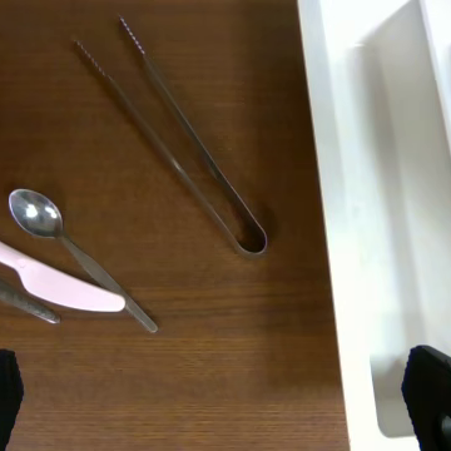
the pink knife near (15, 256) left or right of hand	left
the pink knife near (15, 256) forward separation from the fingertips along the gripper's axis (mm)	180
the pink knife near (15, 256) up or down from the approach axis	down
